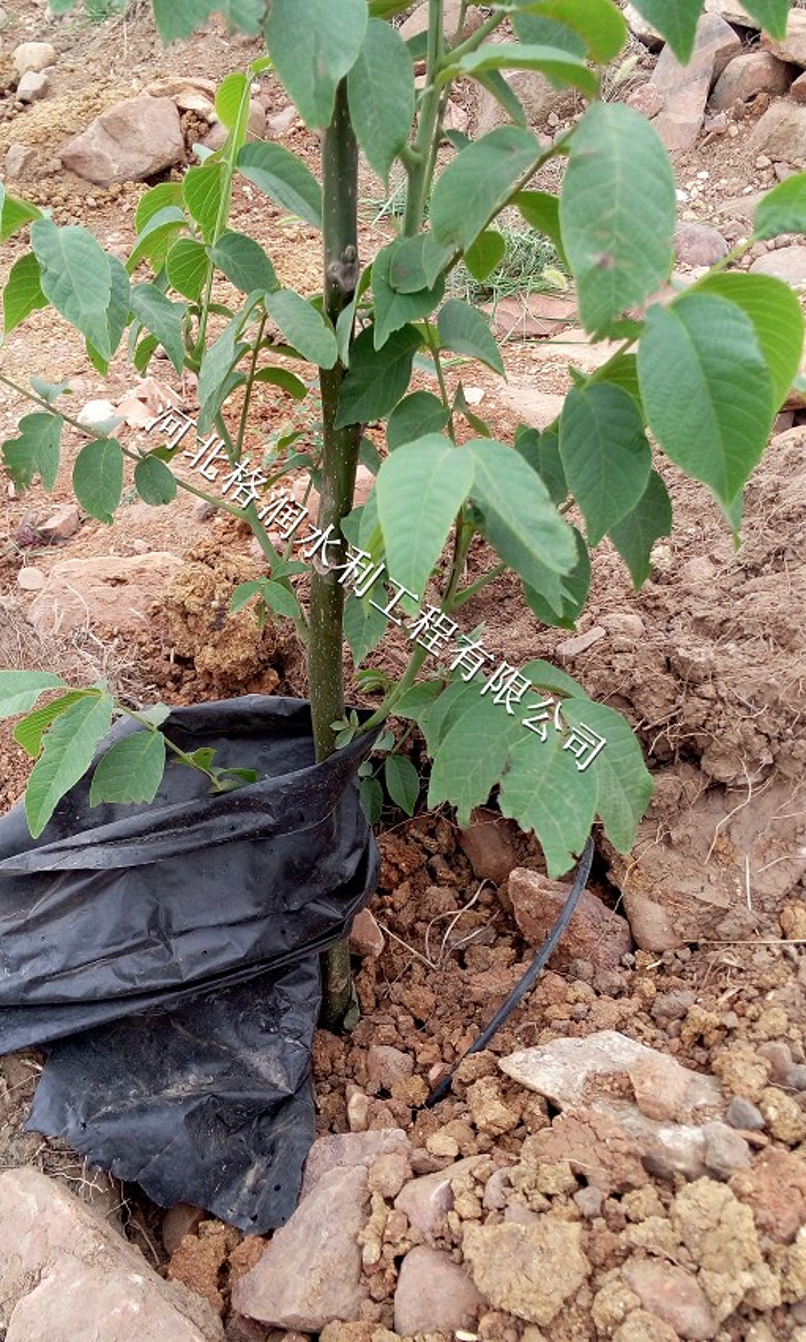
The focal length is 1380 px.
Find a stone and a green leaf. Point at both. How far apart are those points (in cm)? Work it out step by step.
Stone: pixel (601, 1066), depth ~ 100.4 cm
Green leaf: pixel (617, 213), depth ~ 62.9 cm
Gap across the image ~ 49.7 cm
Depth gap = 100.4 - 62.9 = 37.5 cm
Total distance = sqrt(gap across the image**2 + depth gap**2) = sqrt(49.7**2 + 37.5**2) = 62.3 cm
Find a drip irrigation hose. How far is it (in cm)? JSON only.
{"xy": [529, 973], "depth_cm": 114.1}
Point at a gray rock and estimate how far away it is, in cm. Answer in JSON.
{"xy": [313, 1260], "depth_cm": 96.5}
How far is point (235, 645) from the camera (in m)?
1.32
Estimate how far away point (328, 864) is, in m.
1.10
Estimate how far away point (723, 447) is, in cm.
68.1
